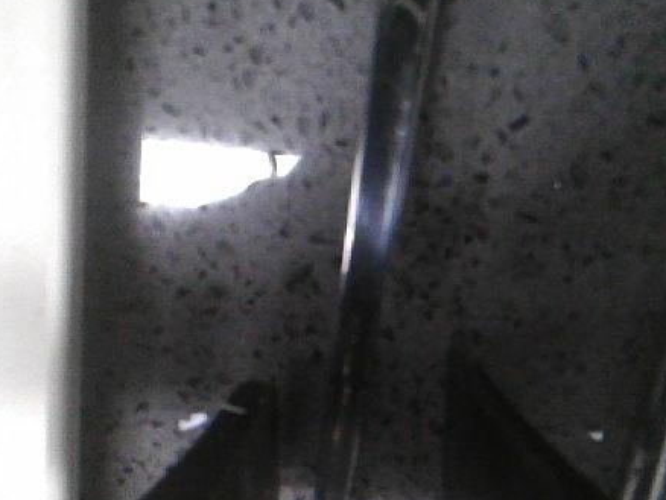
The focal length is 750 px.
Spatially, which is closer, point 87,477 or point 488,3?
point 488,3

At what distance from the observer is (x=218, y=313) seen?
12.3 centimetres

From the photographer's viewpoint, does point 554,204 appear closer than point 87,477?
Yes

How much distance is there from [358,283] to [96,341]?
0.146ft

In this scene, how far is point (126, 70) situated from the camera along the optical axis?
11.1 centimetres

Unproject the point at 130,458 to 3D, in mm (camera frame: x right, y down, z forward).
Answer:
(-35, 36, 133)

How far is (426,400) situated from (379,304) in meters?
0.020

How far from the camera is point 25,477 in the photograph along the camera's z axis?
13.3 centimetres

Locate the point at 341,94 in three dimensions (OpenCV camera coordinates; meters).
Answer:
(0.001, -0.023, 0.111)

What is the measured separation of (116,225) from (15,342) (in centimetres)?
2.7

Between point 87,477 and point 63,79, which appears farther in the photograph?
point 87,477

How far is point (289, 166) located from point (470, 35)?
0.108 ft

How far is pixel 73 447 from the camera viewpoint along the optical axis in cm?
13.0

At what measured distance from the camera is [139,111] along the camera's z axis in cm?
11.3

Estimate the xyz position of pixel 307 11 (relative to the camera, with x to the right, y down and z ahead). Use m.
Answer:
(-0.004, -0.034, 0.107)

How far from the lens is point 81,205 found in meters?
0.117

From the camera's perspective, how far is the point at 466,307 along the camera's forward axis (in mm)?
120

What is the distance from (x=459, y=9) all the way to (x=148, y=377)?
3.04 inches

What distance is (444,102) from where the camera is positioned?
0.110 m

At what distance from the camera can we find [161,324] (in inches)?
4.89

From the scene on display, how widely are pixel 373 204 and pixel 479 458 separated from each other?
1.66 inches
